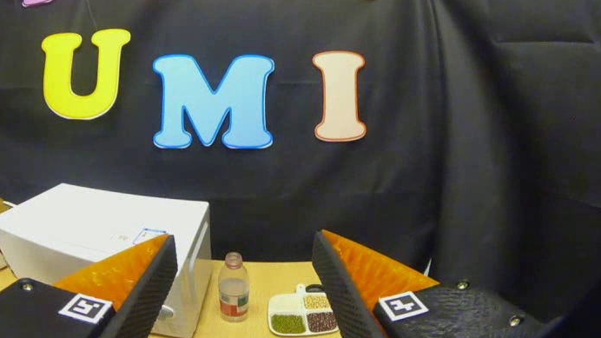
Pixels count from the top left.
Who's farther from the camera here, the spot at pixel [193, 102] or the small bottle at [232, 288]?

the spot at pixel [193, 102]

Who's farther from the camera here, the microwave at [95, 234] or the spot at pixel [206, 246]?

the spot at pixel [206, 246]

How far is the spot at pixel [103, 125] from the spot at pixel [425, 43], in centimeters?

105.6 centimeters

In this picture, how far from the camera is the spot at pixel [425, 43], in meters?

0.772 meters

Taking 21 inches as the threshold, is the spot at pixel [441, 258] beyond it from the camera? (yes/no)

yes

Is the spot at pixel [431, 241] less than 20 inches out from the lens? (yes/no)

no

